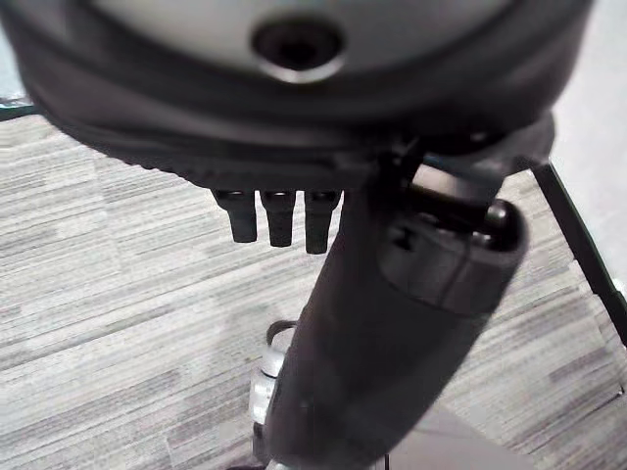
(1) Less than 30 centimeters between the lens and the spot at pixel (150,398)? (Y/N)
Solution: N
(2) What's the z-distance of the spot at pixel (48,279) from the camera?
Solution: 56.3 centimeters
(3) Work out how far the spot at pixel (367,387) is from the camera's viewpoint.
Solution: 7.7 centimeters
